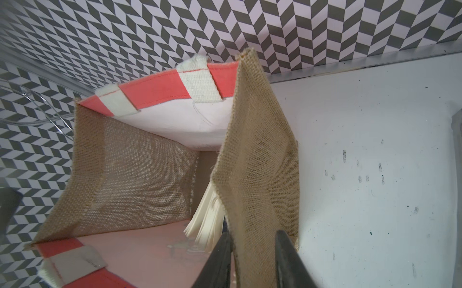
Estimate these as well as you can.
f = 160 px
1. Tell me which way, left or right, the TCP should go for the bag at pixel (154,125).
left
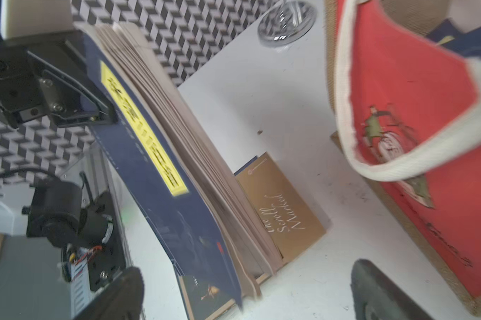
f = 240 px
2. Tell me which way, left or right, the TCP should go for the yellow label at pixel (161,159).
left
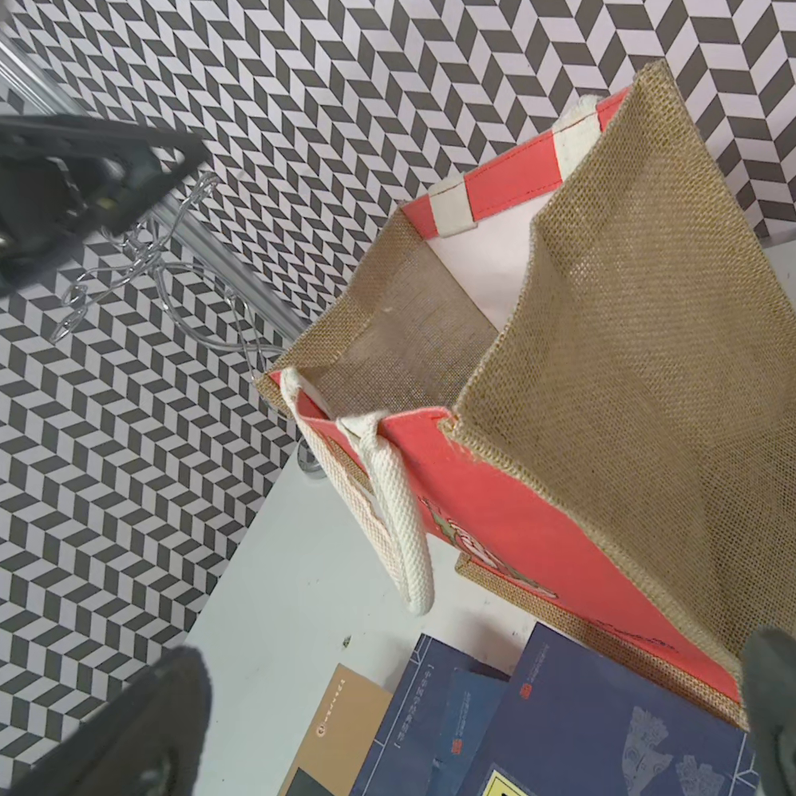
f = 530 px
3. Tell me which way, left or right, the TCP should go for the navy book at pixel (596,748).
right
